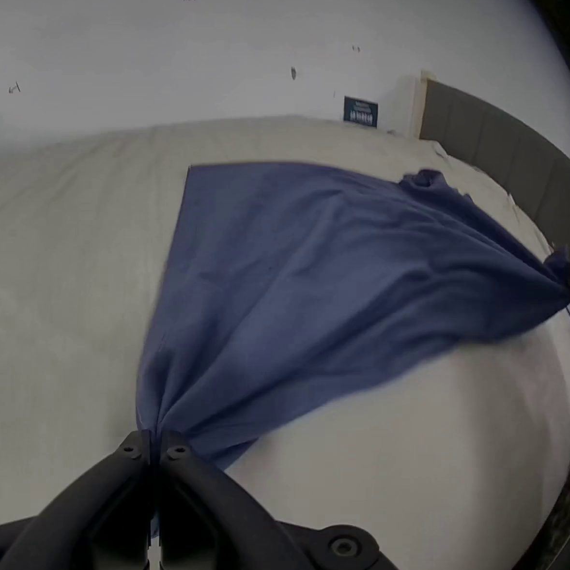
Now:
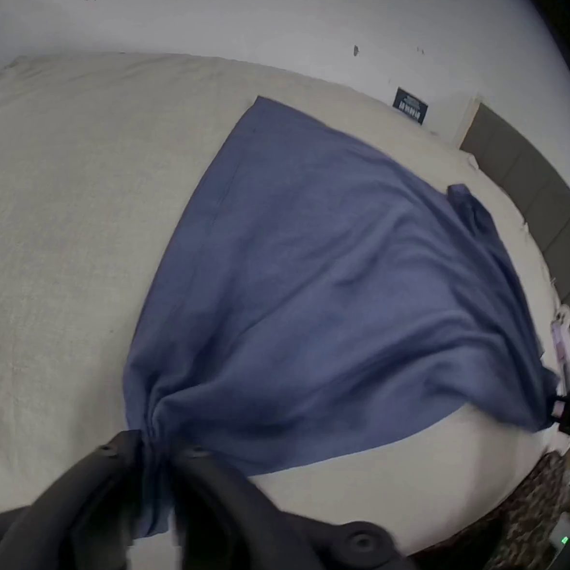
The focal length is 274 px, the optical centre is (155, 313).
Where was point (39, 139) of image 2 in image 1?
out of view
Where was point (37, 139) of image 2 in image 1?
out of view
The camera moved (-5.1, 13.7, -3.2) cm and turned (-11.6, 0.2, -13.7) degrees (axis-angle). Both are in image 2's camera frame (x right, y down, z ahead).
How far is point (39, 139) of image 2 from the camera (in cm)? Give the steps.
Same point in image 1: out of view, so can't triangulate
Depth by eye: about 26.6 cm
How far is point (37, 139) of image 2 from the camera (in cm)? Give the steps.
Same point in image 1: out of view, so can't triangulate
Depth by eye: about 26.6 cm
